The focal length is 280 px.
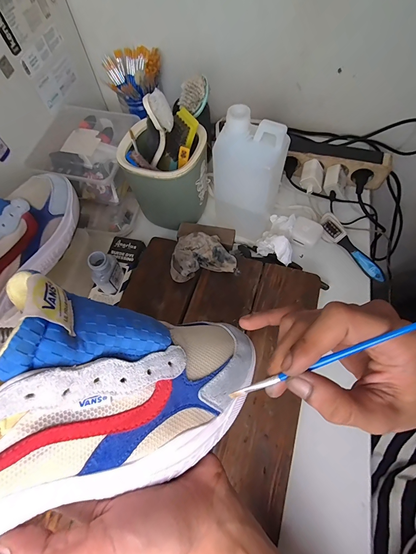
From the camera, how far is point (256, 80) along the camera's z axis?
22.04 inches

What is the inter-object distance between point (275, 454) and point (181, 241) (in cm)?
30.5

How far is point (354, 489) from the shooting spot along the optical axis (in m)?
0.356

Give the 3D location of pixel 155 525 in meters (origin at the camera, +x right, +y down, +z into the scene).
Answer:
(-0.031, 0.145, 0.166)

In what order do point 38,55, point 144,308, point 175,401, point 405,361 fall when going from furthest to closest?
1. point 38,55
2. point 144,308
3. point 175,401
4. point 405,361

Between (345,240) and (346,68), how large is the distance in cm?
31.2

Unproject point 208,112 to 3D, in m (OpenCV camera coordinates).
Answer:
(0.001, -0.369, 0.635)

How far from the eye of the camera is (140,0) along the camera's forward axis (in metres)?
0.492

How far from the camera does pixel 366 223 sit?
1.692ft

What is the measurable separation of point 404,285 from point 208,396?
1.098m

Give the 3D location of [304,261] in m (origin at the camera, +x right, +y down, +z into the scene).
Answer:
(0.170, -0.027, 0.501)

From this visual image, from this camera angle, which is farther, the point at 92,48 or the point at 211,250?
the point at 92,48

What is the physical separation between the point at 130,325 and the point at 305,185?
46.0 cm

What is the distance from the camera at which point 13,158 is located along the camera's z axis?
0.455 m

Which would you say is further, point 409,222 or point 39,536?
point 409,222

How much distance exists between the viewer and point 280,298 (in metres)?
0.425

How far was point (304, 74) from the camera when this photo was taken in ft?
1.760

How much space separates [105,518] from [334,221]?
49.1cm

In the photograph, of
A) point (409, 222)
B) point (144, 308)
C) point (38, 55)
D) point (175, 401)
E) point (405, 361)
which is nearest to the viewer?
point (405, 361)

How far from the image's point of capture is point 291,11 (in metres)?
0.454

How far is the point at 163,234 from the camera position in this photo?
538mm

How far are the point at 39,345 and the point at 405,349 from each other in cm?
20.0

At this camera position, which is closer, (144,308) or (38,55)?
(144,308)
